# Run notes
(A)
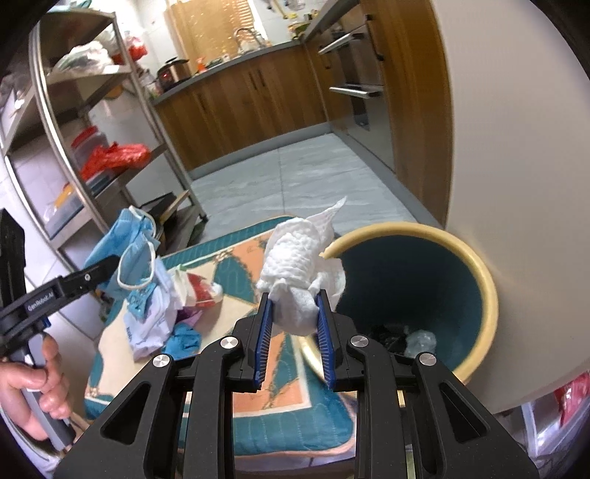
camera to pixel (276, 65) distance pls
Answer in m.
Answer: approximately 1.220 m
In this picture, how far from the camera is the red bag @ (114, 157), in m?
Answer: approximately 0.509 m
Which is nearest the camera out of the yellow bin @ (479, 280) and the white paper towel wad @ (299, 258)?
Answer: the white paper towel wad
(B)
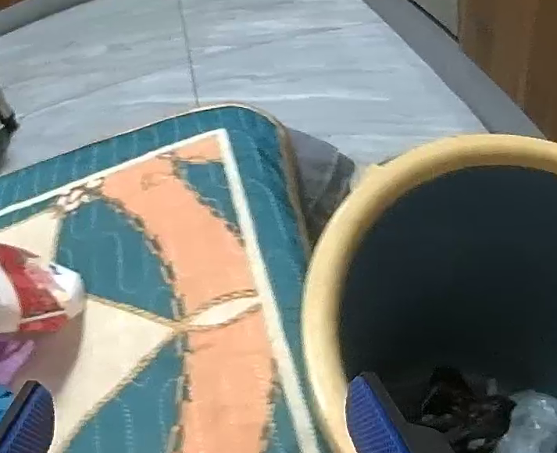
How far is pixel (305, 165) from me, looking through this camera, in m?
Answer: approximately 0.450 m
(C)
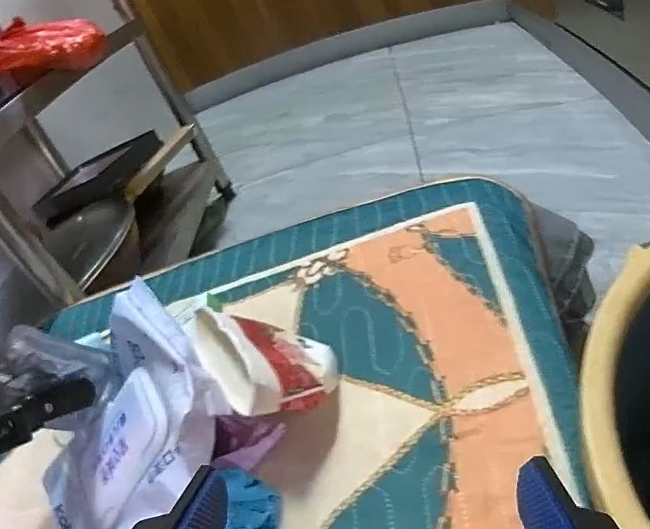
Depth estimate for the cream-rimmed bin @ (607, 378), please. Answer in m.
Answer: approximately 0.186 m
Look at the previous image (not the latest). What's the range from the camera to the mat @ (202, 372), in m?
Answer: approximately 0.245 m
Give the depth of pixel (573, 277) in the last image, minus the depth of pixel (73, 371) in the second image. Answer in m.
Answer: 0.146 m
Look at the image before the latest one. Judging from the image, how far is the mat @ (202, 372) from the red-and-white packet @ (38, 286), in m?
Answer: approximately 0.113 m
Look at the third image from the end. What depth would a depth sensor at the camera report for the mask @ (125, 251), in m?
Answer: approximately 0.152 m
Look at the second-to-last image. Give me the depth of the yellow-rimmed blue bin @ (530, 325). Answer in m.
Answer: approximately 0.361 m
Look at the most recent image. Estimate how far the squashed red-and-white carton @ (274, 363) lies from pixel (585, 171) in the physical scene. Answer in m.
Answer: approximately 0.689 m
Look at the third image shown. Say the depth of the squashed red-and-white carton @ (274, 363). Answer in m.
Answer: approximately 0.252 m
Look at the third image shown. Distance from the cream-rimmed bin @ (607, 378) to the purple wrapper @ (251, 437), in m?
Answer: approximately 0.187 m
